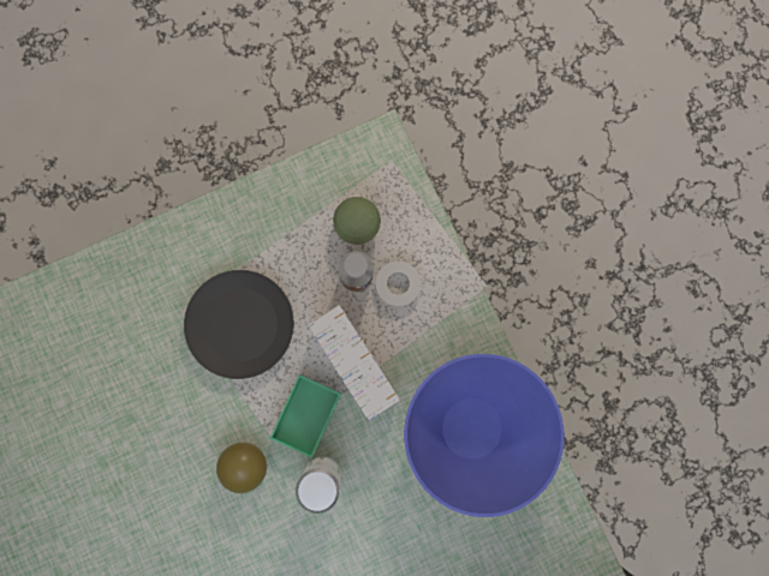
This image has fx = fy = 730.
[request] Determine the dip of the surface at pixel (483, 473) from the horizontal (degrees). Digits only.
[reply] 56
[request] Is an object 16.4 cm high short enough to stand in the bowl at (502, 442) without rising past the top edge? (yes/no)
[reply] no
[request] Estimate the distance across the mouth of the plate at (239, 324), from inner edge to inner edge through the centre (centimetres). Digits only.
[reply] 14.9
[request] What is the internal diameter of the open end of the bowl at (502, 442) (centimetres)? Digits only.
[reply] 19.4
